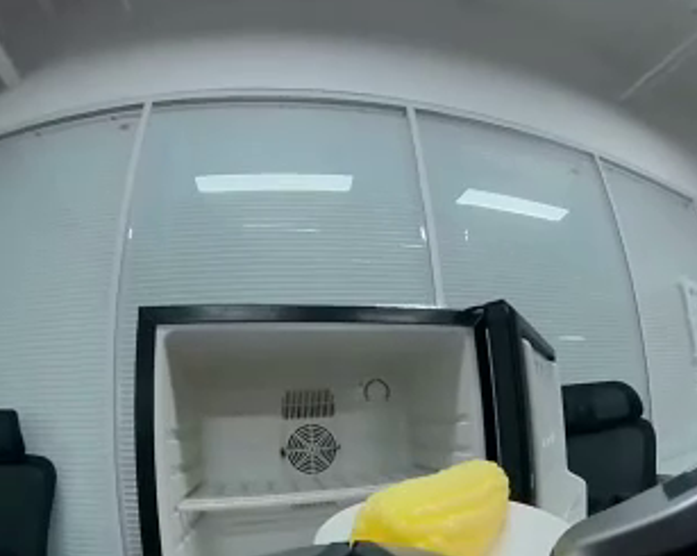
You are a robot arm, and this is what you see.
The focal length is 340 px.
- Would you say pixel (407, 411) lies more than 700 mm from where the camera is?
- No
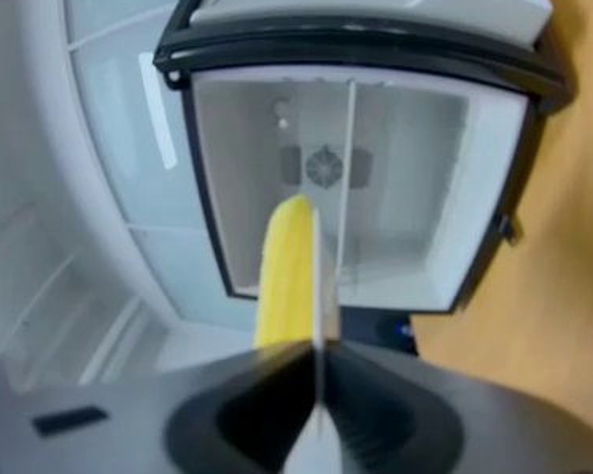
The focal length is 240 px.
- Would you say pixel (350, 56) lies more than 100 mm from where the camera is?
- Yes
